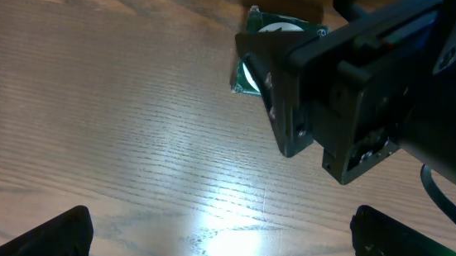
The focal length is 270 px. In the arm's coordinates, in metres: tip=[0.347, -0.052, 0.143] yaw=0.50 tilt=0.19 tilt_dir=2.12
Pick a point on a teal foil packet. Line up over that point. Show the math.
Teal foil packet: pixel (263, 22)
Spot straight below the gripper: (220, 120)
Error right in the image ≈ 0.029 m
Error up in the image ≈ 0.081 m
Image right, in the arm's axes = (cos(yaw), sin(yaw)) = (cos(0.50), sin(0.50)) = (0.878, 0.479)
Image up, in the arm's axes = (-sin(yaw), cos(yaw)) = (-0.479, 0.878)
Move = error right × image right + error up × image up = 0.029 × (0.878, 0.479) + 0.081 × (-0.479, 0.878) = (-0.013, 0.085) m
Target = tip + move = (0.347, -0.052) + (-0.013, 0.085) = (0.334, 0.033) m
Distance to move = √((-0.013)² + 0.085²) = 0.086 m
Lined up before moving (within 0.02 m)? 0.086 ≥ 0.02, so no
